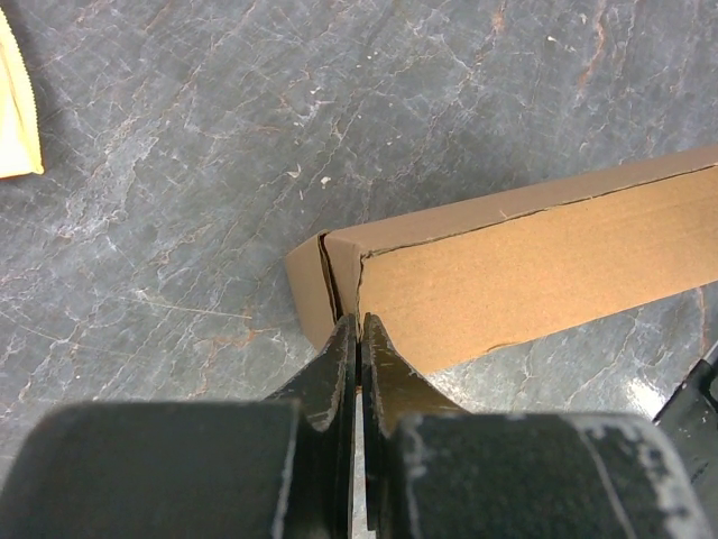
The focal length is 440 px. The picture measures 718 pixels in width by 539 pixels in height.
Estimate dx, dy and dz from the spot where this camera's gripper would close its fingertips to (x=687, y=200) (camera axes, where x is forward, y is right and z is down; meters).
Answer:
(0.051, 0.150, -0.052)

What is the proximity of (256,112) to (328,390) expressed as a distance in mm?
311

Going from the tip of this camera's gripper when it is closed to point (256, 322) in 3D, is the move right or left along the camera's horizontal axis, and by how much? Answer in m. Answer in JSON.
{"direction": "left", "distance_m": 0.080}

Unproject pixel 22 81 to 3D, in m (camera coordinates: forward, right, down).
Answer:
(0.284, -0.224, -0.123)

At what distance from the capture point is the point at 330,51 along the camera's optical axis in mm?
368

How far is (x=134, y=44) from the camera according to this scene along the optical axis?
333 mm

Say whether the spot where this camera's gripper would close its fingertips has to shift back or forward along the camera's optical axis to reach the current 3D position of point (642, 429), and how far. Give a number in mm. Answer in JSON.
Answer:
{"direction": "back", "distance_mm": 115}

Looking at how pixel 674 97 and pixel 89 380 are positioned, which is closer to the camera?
pixel 89 380

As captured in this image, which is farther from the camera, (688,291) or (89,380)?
(688,291)

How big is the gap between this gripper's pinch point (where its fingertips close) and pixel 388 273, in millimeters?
33

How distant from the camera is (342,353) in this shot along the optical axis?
110mm

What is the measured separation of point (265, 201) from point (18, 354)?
0.644ft

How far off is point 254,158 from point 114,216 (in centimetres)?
10.9

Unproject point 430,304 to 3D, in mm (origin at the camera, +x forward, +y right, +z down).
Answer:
(177, 26, 14)

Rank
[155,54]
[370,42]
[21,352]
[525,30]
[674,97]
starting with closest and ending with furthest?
[21,352]
[155,54]
[370,42]
[525,30]
[674,97]

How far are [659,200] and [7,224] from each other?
0.393m

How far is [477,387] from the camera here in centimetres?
36.1

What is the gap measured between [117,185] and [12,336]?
12.3 cm

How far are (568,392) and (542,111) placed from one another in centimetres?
25.5

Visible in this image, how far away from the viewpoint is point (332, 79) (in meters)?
0.365

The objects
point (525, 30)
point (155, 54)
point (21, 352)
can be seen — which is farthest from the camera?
point (525, 30)

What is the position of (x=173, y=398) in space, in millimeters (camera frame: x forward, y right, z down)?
(310, -137, 90)

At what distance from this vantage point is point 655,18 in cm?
45.3

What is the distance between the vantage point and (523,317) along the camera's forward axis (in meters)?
0.182

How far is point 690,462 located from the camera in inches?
15.55

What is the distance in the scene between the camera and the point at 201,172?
33.3 centimetres
